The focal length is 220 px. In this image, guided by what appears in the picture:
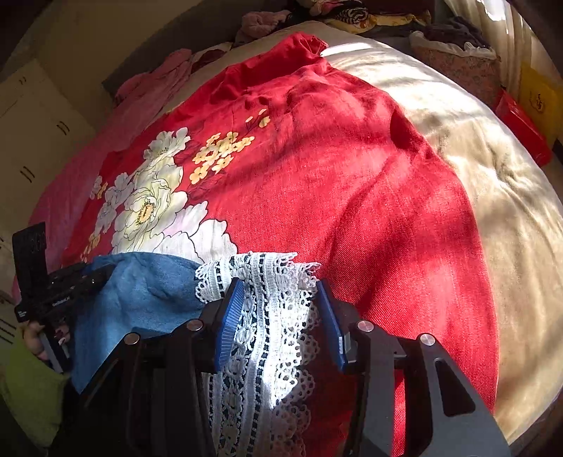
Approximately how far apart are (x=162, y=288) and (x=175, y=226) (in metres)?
0.072

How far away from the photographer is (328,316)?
0.086 m

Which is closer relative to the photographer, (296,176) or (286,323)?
(286,323)

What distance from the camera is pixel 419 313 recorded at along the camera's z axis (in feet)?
0.276

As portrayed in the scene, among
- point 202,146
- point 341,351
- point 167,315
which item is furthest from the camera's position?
point 202,146

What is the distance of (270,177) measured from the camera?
16.7cm

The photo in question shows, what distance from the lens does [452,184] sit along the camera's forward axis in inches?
4.27

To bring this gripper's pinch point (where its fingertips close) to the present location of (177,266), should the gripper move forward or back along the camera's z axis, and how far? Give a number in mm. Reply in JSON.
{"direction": "forward", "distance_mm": 27}

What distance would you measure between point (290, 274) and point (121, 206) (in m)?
0.349

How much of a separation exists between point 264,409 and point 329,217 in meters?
0.121

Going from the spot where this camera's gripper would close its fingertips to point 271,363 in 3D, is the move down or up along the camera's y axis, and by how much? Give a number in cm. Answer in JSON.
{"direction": "down", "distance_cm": 2.8}

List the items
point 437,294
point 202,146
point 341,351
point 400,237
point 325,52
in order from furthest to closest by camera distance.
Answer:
point 325,52, point 202,146, point 400,237, point 437,294, point 341,351

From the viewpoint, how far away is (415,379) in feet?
0.168

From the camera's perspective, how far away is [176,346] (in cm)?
6.2

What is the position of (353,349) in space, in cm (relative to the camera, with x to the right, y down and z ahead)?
(2.7, 4.3, 6.7)

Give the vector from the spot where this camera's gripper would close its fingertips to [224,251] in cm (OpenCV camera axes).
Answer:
(-4.3, -2.1, 3.0)

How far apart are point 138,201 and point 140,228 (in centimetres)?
6.9

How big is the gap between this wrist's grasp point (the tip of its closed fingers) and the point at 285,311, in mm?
25

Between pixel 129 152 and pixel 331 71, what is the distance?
0.545 m

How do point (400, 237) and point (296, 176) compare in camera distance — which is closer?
point (400, 237)

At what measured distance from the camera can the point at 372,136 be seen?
0.160 meters

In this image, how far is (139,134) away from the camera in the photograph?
0.694 meters

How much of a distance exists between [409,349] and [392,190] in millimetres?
100

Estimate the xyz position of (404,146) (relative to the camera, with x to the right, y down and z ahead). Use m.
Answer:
(0.107, -0.073, 0.152)

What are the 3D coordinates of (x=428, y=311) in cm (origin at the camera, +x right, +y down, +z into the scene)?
(7.5, 4.0, 8.4)

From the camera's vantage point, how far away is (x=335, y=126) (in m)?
0.163

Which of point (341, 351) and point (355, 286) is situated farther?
point (355, 286)
